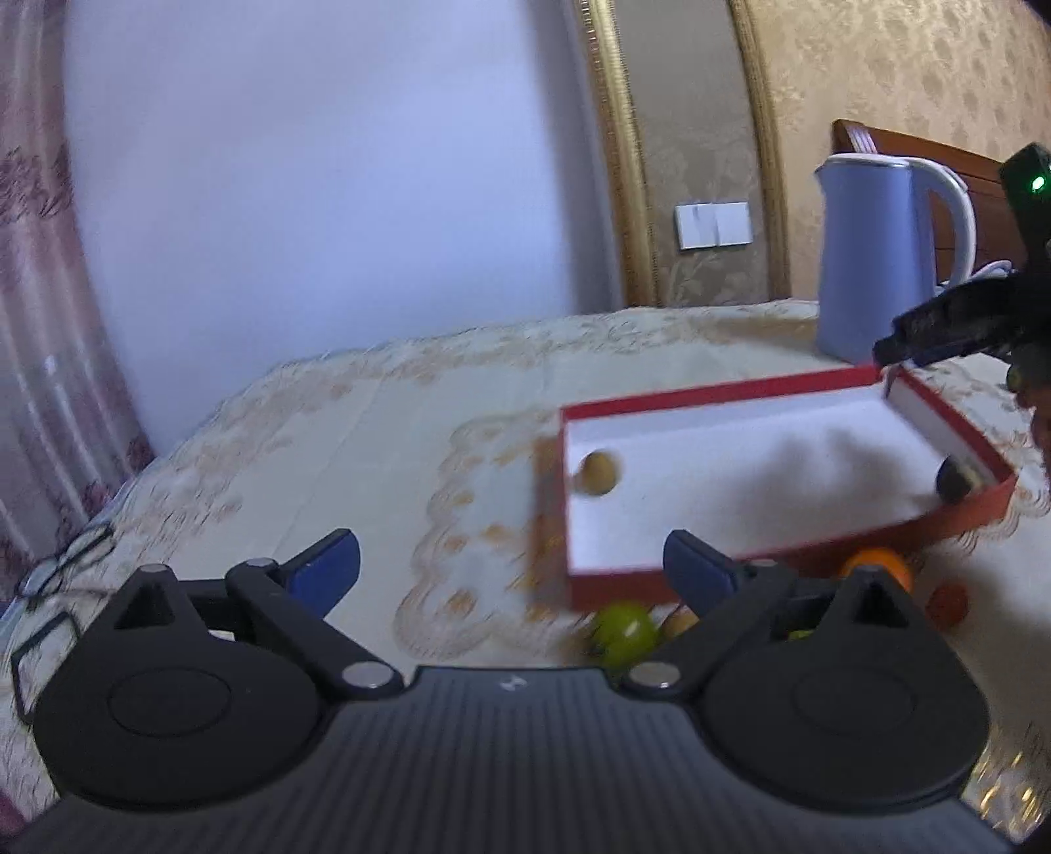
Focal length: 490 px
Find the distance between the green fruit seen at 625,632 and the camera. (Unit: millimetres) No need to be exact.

192 mm

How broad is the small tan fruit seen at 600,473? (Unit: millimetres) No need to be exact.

29 mm

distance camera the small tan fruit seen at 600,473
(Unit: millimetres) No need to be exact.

321 mm

